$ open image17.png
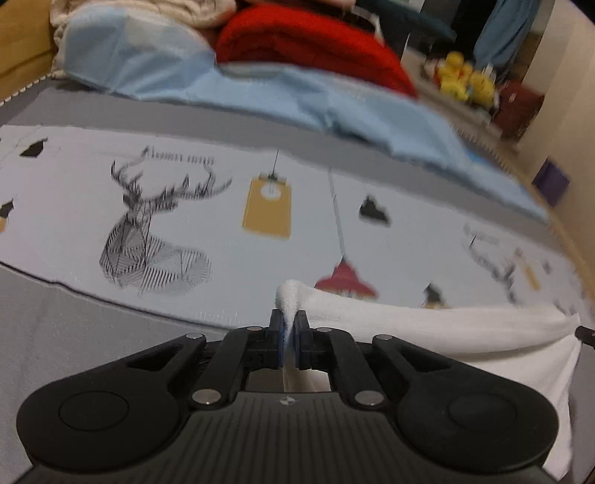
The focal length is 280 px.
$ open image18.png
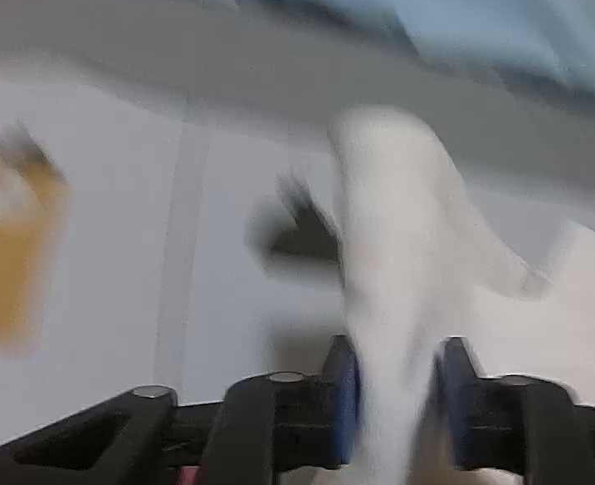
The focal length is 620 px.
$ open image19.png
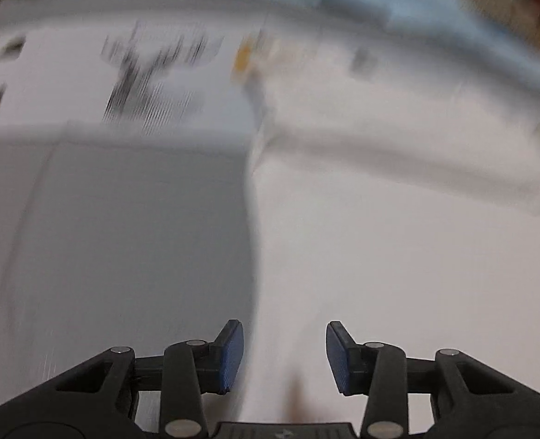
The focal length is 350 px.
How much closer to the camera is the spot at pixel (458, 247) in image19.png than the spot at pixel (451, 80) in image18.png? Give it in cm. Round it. 20 cm
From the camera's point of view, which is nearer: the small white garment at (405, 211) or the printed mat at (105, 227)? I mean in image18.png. the small white garment
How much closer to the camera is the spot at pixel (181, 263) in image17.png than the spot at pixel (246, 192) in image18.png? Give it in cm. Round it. 9 cm
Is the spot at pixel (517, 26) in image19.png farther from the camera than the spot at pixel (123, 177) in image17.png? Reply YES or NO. YES
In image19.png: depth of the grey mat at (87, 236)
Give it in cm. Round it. 28 cm
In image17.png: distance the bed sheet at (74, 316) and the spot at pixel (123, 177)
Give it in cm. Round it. 22 cm
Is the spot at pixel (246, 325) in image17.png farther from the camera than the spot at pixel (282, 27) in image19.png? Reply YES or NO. NO
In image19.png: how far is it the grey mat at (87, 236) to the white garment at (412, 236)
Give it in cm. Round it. 32 cm
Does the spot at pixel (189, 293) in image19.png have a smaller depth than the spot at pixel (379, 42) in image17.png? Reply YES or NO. YES
